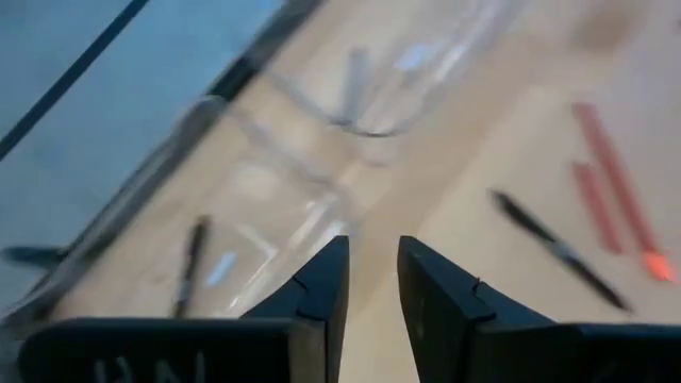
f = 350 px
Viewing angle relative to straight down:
15 deg
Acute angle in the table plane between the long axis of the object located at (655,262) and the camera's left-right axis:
75 deg
